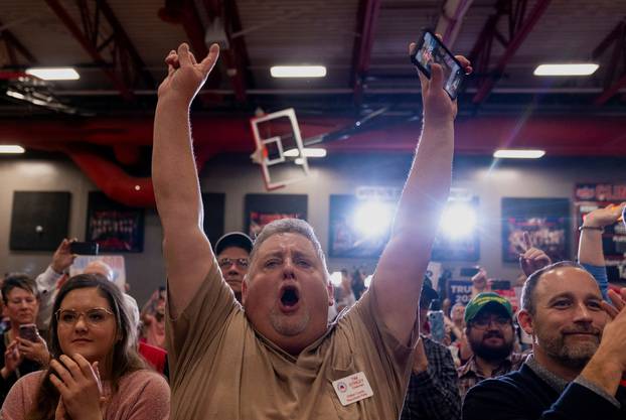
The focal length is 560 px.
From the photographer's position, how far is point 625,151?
7.74 m

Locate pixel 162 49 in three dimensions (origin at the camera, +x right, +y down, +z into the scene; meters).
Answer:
(-2.08, -2.22, 7.76)

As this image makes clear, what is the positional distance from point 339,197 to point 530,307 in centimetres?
701

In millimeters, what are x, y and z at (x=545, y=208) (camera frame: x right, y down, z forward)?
(3638, -16, 8750)

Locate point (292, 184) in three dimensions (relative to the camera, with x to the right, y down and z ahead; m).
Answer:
(-0.33, -0.40, 9.00)

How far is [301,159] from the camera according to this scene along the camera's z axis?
734 centimetres

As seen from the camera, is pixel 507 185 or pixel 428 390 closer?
pixel 428 390

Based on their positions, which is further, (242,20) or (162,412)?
(242,20)

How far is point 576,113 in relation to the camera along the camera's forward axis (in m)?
7.80

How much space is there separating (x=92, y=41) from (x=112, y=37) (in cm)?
47

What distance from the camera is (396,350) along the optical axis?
1473 millimetres

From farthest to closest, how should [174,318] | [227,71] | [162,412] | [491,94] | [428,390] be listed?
[491,94] → [227,71] → [428,390] → [162,412] → [174,318]

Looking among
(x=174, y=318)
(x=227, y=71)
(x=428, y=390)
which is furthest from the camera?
(x=227, y=71)

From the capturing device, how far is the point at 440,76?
1.60m

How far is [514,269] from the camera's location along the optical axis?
28.3 ft

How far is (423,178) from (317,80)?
6.94 meters

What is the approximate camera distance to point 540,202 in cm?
878

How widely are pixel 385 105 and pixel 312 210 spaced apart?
209 cm

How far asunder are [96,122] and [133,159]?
0.77 m

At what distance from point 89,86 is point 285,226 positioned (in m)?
8.03

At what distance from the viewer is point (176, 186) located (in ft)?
4.84

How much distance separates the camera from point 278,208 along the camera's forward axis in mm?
8922

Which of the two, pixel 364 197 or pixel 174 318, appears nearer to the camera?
pixel 174 318
